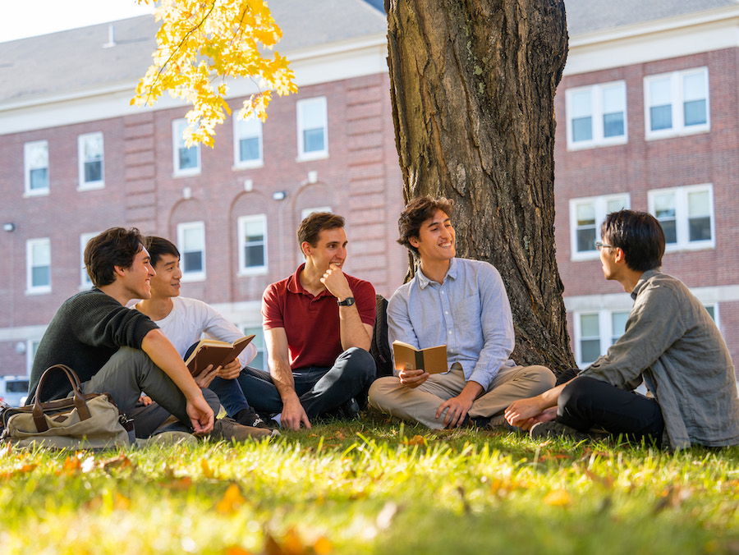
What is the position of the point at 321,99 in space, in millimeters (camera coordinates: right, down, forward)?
(-1300, -4810, 22734)

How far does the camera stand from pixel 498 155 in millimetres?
6168

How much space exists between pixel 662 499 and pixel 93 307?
3.14 m

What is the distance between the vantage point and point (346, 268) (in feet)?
74.0

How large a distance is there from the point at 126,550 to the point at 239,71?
763cm

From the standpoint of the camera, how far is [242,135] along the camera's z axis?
23.5 metres

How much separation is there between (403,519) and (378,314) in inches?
163

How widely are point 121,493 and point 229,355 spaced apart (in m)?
2.28

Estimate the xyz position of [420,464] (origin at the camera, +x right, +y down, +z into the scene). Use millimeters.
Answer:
(199, 726, 3264)

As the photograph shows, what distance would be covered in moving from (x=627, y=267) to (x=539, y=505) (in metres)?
2.41

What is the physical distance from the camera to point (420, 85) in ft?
20.5

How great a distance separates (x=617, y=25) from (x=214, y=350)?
18.5 m

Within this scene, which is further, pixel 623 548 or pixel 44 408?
pixel 44 408

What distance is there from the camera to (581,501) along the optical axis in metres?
2.50

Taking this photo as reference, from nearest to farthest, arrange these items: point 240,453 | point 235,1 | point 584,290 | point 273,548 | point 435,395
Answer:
point 273,548
point 240,453
point 435,395
point 235,1
point 584,290

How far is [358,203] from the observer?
22.1 metres

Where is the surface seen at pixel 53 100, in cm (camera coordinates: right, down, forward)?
(-948, -531, 2523)

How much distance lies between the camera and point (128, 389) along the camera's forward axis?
15.0 feet

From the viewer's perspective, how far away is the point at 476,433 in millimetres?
4820

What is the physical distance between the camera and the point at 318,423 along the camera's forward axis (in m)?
5.61

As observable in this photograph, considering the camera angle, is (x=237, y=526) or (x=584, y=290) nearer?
(x=237, y=526)

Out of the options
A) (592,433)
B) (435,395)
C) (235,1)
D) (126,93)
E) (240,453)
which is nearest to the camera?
(240,453)

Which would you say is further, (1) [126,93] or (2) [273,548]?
(1) [126,93]
